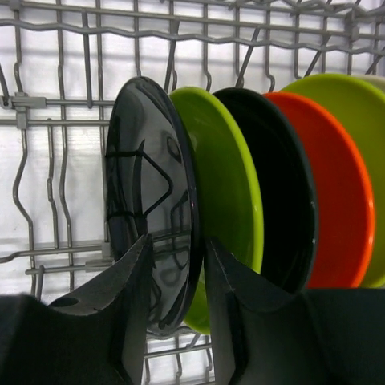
Q: Of the lime plate at (229, 201) and the rack at (70, 102), is the latter farther from the camera? Reply YES or NO.
A: YES
Q: How far into the scene is the surface at (236, 142), counting from the camera (inches)?
A: around 5.7 inches
Q: How far does the surface at (343, 24) lie from the point of view of this shot (inches)?
A: around 11.7 inches
Q: I'd like to know how much farther the surface at (375, 102) is than the surface at (303, 362) from where the camera is. [inches]
A: around 5.3 inches
Q: What is the distance between the camera and the surface at (322, 280) (inches)?
A: around 7.0 inches
Q: Depth reading at the surface at (298, 266) (inches)?
A: around 6.0 inches
Q: how far away is the lime plate at (229, 201) from the surface at (236, 142)
[inches]
A: around 1.2 inches
